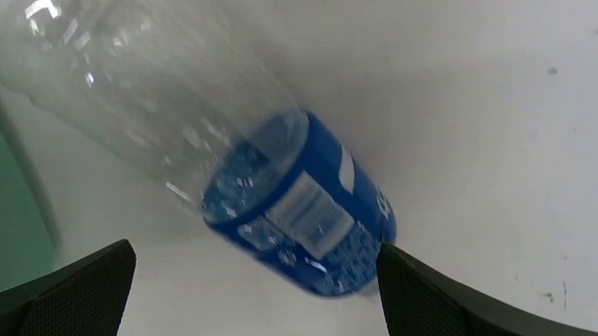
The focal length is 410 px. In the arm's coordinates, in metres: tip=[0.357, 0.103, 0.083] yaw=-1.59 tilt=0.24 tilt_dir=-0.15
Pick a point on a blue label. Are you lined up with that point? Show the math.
Blue label: at (320, 228)
Spot straight below the gripper: (254, 232)
Gap right in the picture ≈ 0.026 m
Gap up in the picture ≈ -0.001 m
Picture right, in the arm's axes = (cos(yaw), sin(yaw)) = (cos(-1.59), sin(-1.59)) = (-0.019, -1.000)
Picture up, in the arm's axes = (-sin(yaw), cos(yaw)) = (1.000, -0.019)
Move = gap right × picture right + gap up × picture up = 0.026 × (-0.019, -1.000) + (-0.001) × (1.000, -0.019) = (-0.001, -0.026) m
Target = tip + move = (0.357, 0.103) + (-0.001, -0.026) = (0.356, 0.077) m
Length of the move = √((-0.001)² + (-0.026)²) = 0.026 m
Lined up (within 0.02 m)? 0.026 ≥ 0.02, so no
